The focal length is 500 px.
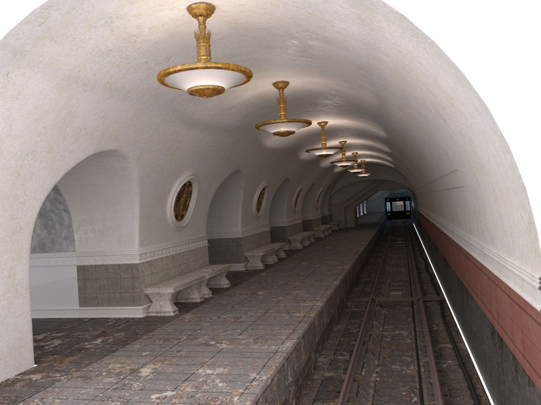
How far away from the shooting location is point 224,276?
12.0 m

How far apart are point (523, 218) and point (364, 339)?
6956mm

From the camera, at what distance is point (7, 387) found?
18.7 feet

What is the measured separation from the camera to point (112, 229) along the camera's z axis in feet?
30.2

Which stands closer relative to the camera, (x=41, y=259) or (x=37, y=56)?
(x=37, y=56)

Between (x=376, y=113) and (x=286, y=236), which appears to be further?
(x=286, y=236)

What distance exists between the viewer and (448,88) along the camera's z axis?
435 cm

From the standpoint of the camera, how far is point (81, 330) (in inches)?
329

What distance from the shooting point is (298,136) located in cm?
1486

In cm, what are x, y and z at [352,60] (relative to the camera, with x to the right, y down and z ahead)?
(105, -182, 644)

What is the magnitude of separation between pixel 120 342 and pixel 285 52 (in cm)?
480

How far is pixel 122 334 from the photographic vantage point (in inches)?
310

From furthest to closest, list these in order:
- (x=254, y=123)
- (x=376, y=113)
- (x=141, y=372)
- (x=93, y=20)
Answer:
(x=254, y=123) > (x=376, y=113) > (x=141, y=372) > (x=93, y=20)

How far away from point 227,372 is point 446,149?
4.08m

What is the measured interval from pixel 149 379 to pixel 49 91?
134 inches

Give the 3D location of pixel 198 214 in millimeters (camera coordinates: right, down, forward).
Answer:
(-1669, 278, 11754)

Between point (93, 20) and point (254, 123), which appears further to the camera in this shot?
point (254, 123)

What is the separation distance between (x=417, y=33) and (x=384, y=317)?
9.92 meters

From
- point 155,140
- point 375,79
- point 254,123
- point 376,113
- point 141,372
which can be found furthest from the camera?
point 254,123

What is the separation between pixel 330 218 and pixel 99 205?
25126mm

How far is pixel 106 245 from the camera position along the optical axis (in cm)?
926

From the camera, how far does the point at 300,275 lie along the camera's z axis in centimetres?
1297

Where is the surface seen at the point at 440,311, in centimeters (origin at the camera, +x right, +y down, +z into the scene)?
(419, 269, 1241)
